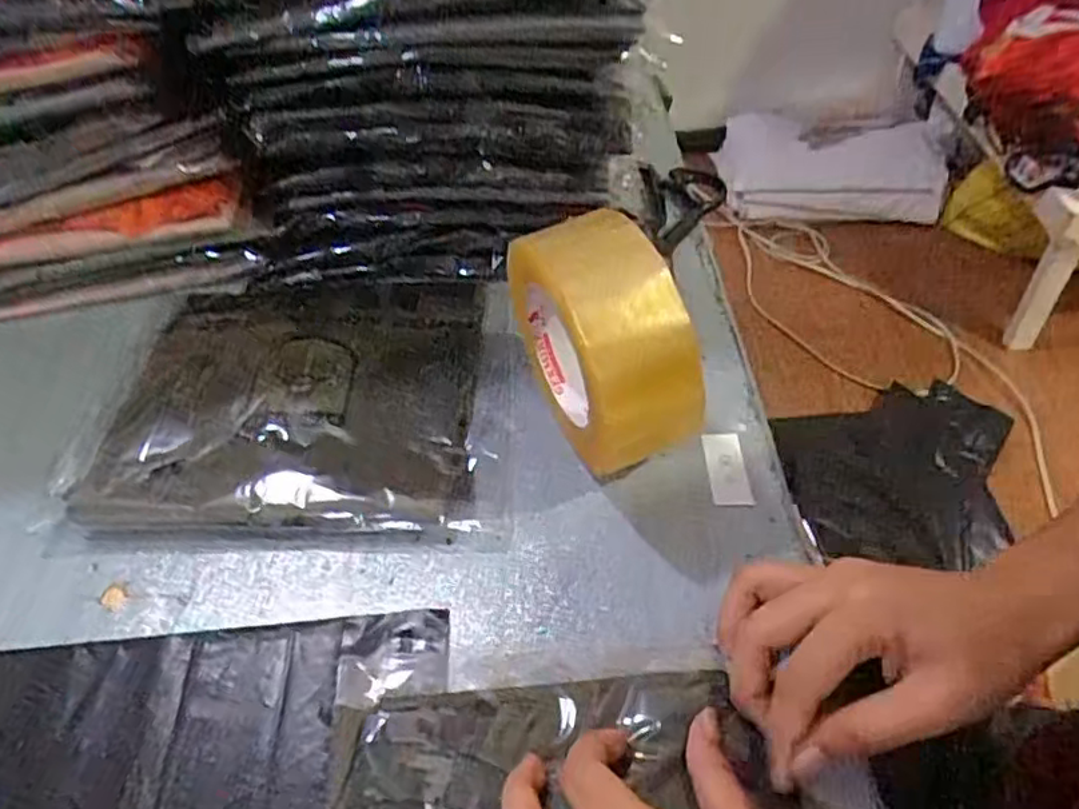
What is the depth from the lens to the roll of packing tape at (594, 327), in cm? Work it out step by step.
Edge pixels: (562, 221), (656, 456)
True span parallel to the image plane ≈ 12.9 cm
Span in the image = √((656 − 562)² + (456 − 221)²) = 253 px
Focal length ≈ 770 px
Depth = focal length × true span ÷ span in the image = 770 × 12.9 ÷ 253 = 39.3 cm
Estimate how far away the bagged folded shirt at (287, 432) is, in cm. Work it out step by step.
Edge pixels: (66, 490), (505, 502)
True span parallel to the image plane ≈ 27.0 cm
Span in the image = √((505 − 66)² + (502 − 490)²) = 439 px
Depth = focal length × true span ÷ span in the image = 770 × 27.0 ÷ 439 = 47.4 cm
